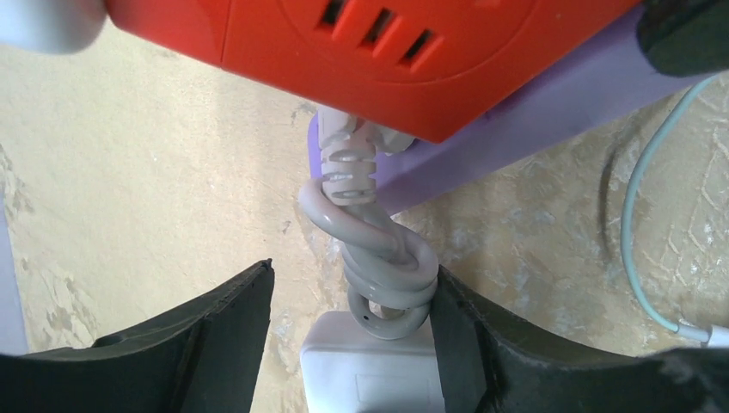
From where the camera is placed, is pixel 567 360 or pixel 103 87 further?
pixel 103 87

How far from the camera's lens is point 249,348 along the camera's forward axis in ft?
0.377

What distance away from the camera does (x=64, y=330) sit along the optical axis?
0.375 meters

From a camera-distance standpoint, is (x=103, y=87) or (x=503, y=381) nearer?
(x=503, y=381)

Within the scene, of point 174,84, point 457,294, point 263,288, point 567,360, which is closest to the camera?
point 567,360

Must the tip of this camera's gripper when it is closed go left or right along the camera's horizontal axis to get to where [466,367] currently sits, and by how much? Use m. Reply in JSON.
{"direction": "right", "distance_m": 0.032}

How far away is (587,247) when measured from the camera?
0.156 meters

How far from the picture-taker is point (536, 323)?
171 mm

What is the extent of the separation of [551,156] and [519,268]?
2.05 inches

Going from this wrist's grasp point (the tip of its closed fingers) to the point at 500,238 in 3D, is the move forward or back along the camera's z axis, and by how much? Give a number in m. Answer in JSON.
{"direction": "forward", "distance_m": 0.023}

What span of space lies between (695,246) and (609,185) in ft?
0.124

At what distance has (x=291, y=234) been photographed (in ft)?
0.731

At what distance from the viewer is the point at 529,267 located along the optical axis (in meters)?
0.168

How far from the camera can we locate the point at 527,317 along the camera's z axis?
173 millimetres

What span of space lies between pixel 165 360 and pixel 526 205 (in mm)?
147

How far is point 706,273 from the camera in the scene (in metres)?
0.140

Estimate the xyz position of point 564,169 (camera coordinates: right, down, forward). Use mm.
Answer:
(81, -17, 154)

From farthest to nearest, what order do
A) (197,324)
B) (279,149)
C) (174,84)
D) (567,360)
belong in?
1. (174,84)
2. (279,149)
3. (197,324)
4. (567,360)

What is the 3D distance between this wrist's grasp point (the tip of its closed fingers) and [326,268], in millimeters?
72

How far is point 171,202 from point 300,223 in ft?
0.367

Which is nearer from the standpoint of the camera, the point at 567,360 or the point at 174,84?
the point at 567,360

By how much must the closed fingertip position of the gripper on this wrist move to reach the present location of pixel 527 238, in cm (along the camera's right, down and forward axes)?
(7.9, -1.1, 1.7)

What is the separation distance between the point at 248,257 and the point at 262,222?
29 millimetres

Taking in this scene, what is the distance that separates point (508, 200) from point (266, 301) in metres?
0.111

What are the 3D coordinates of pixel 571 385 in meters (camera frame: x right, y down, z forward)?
(0.026, 0.023, 0.048)

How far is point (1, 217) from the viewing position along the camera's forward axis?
1.230 feet

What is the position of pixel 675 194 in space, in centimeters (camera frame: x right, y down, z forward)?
(11.6, -0.6, 13.9)
